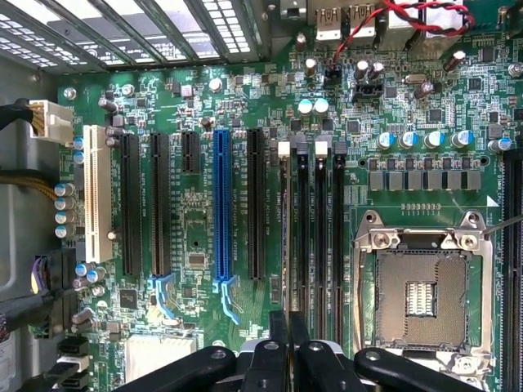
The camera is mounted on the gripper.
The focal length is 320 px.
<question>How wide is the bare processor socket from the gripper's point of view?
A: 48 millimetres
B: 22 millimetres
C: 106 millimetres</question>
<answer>A: 48 millimetres</answer>
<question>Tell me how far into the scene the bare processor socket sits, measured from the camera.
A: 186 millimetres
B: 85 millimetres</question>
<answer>A: 186 millimetres</answer>
